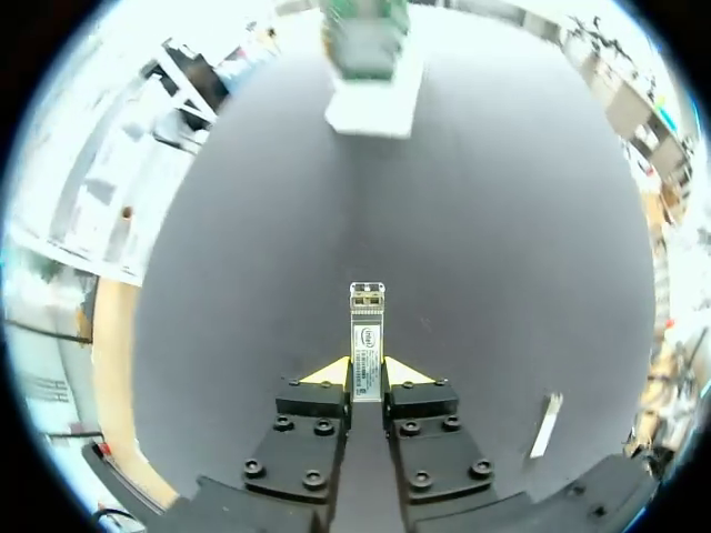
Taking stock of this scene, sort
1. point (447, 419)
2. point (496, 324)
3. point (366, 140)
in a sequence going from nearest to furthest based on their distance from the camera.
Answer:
point (447, 419), point (496, 324), point (366, 140)

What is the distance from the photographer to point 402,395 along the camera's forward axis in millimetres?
84

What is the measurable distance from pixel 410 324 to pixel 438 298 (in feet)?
0.089

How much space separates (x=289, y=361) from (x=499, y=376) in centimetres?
15.7

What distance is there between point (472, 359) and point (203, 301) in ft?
0.770

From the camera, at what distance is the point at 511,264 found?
0.515 feet

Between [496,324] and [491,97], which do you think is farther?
[491,97]

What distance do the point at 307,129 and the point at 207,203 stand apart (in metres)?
0.137

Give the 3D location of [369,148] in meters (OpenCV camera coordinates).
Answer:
(0.003, -0.115, 0.197)

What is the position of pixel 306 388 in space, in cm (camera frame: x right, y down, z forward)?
(-2.6, 5.0, 8.9)

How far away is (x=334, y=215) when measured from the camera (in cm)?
18.4

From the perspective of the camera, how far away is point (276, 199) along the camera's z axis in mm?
196

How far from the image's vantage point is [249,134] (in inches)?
8.87

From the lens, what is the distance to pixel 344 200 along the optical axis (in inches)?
7.32

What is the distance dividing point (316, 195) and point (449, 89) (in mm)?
214

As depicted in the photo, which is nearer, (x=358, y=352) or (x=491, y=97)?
(x=358, y=352)

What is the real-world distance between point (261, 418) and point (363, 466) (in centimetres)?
9.1

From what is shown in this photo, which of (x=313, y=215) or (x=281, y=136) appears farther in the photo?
(x=281, y=136)

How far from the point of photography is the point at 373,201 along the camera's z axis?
0.599 feet

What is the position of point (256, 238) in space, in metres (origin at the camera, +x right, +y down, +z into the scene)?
(-0.097, -0.029, 0.189)

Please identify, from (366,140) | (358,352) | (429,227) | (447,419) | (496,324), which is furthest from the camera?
(366,140)

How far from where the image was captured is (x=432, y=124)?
196mm

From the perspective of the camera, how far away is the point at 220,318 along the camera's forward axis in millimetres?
176
